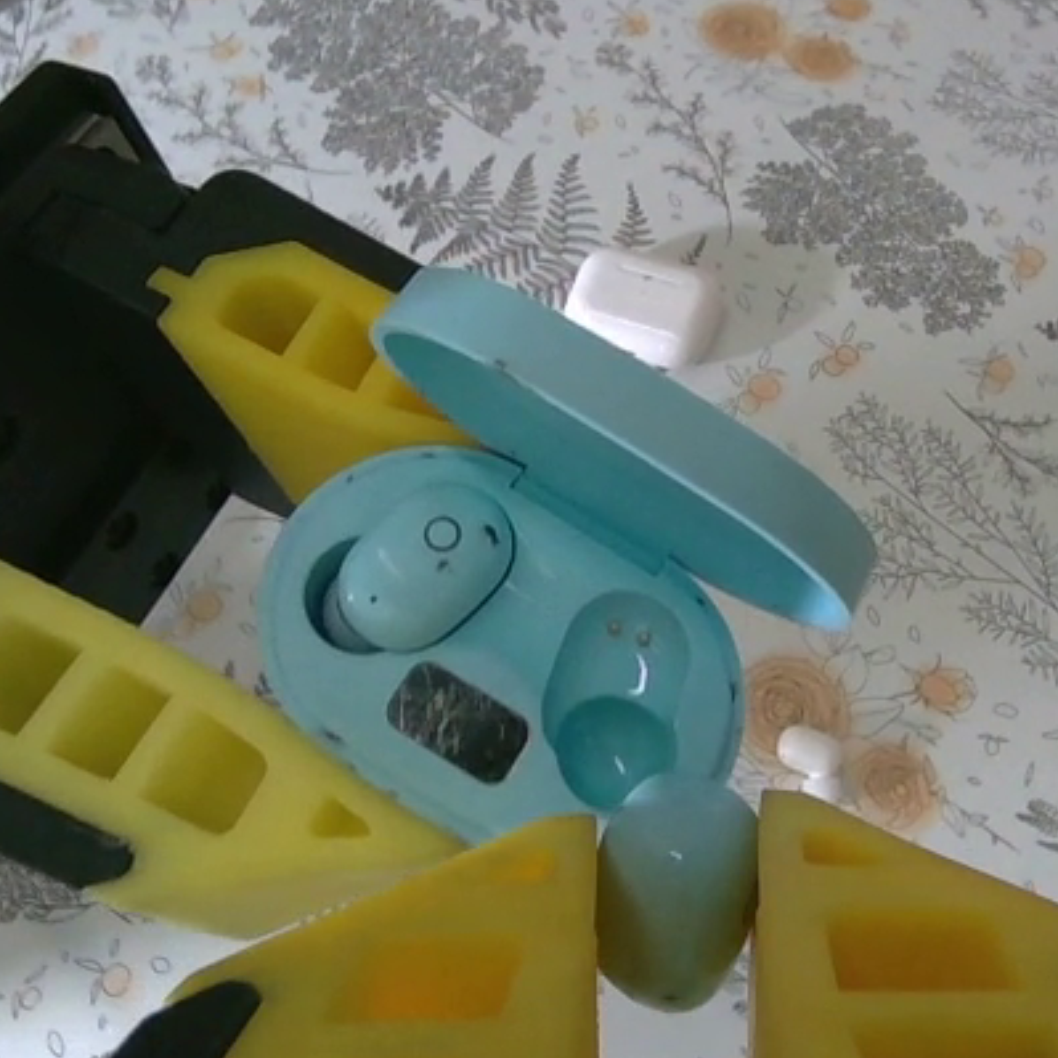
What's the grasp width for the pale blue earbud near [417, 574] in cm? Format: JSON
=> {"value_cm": 1.5}
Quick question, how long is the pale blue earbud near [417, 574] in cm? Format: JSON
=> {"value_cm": 2.4}
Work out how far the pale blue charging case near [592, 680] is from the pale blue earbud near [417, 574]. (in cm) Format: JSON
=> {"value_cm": 2.4}
